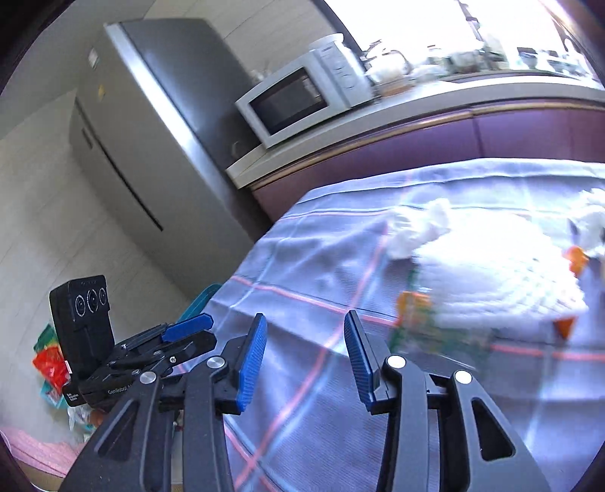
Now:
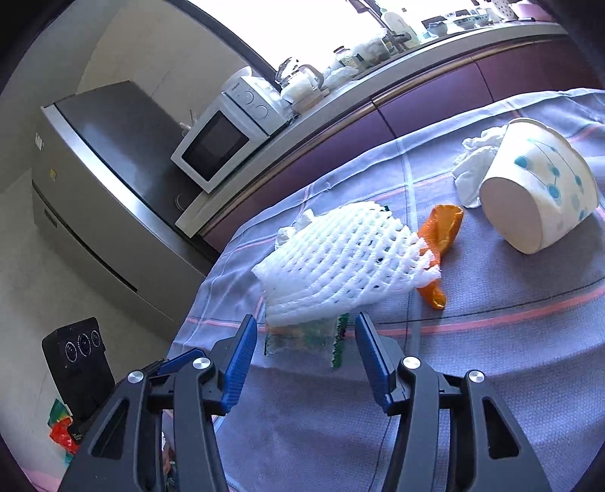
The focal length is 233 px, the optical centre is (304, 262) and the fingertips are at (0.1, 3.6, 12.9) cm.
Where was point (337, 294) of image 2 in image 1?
[525, 307]
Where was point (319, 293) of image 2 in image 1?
[506, 301]
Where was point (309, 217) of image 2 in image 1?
[442, 207]
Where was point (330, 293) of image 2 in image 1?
[516, 303]
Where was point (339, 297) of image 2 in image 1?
[527, 310]
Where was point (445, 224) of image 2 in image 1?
[580, 265]
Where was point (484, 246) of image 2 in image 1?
[594, 293]
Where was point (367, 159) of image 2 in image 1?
[483, 167]
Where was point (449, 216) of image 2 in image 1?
[580, 258]
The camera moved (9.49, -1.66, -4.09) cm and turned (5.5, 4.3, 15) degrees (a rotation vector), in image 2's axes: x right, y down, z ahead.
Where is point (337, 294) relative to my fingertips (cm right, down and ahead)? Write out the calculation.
Same point in image 1: (525, 307)
Lens distortion: too large to triangulate
Depth ≈ 13.0 cm
Right of the camera = (x − centre x) × depth ÷ focal length = (337 − 304) × 13.0 ÷ 233 = 1.8 cm
Down from the camera = (y − centre y) × depth ÷ focal length = (294 − 262) × 13.0 ÷ 233 = 1.8 cm
Offset = (right, down, depth) − fingertips = (1.8, 1.8, 13.0) − (0.1, 3.6, 12.9) = (1.7, -1.8, 0.1) cm
Between the fingers? maybe
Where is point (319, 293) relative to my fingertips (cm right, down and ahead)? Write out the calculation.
Same point in image 1: (506, 301)
Lens distortion: too large to triangulate
Depth ≈ 13.5 cm
Right of the camera = (x − centre x) × depth ÷ focal length = (319 − 304) × 13.5 ÷ 233 = 0.9 cm
Down from the camera = (y − centre y) × depth ÷ focal length = (293 − 262) × 13.5 ÷ 233 = 1.8 cm
Offset = (right, down, depth) − fingertips = (0.9, 1.8, 13.5) − (0.1, 3.6, 12.9) = (0.8, -1.8, 0.6) cm
Between the fingers? maybe
